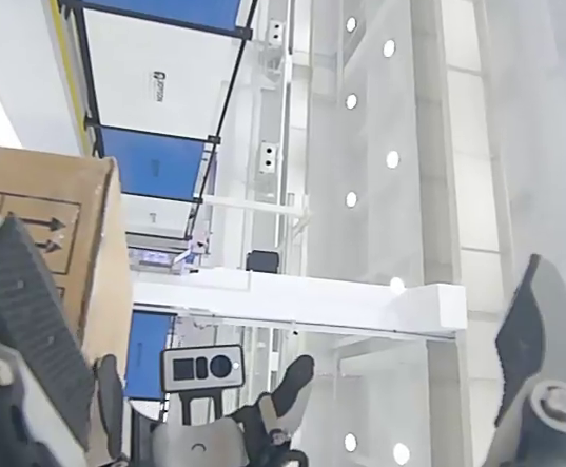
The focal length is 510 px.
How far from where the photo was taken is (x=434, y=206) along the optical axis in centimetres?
614.1

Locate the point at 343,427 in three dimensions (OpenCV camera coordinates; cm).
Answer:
(82.5, 264.2, 684.7)

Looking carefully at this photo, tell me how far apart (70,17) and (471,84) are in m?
4.698

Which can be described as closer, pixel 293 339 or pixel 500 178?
pixel 500 178

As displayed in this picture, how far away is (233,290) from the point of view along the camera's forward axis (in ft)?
18.967

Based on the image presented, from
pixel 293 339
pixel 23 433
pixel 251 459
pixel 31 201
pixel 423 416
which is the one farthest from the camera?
pixel 293 339

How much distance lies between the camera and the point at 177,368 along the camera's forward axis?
1.294 ft

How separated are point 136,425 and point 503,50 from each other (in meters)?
6.730

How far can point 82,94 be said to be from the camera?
12.507ft

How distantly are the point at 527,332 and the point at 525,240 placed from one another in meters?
6.110

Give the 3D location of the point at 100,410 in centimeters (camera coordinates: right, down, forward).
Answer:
(-9.5, 9.3, 26.0)

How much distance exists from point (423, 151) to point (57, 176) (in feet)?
21.288

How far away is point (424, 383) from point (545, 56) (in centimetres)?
393.4

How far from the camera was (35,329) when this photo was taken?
0.293 ft

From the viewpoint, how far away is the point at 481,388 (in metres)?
5.494

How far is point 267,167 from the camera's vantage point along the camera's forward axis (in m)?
7.377

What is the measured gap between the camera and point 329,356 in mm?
7085

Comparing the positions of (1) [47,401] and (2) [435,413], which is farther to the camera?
(2) [435,413]

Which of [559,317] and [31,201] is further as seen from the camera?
[31,201]

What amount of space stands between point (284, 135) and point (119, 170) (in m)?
3.207

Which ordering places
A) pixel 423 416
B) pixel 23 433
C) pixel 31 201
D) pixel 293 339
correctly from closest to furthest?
pixel 23 433
pixel 31 201
pixel 423 416
pixel 293 339

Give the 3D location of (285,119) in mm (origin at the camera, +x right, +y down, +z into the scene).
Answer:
(43, -1700, 7508)

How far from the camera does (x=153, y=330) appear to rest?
6.291 meters
